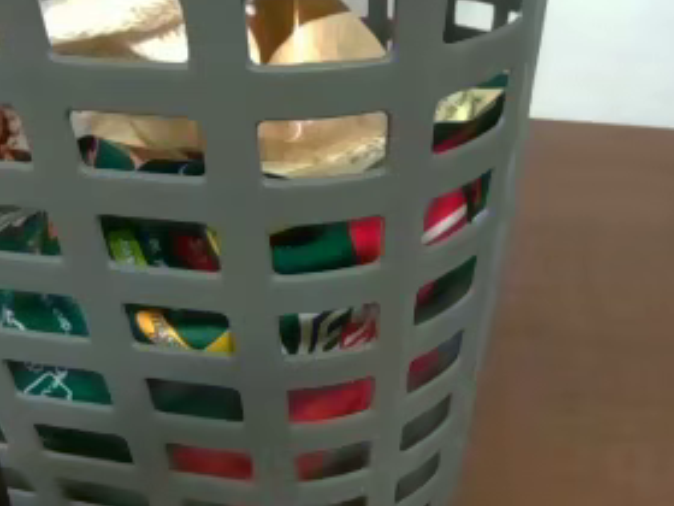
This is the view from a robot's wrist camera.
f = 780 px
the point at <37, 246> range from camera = 172 mm
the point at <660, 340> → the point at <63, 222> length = 308 mm
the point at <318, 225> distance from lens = 148 mm
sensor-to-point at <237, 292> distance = 160 mm
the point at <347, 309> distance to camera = 172 mm
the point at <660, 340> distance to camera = 376 mm
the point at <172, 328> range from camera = 177 mm
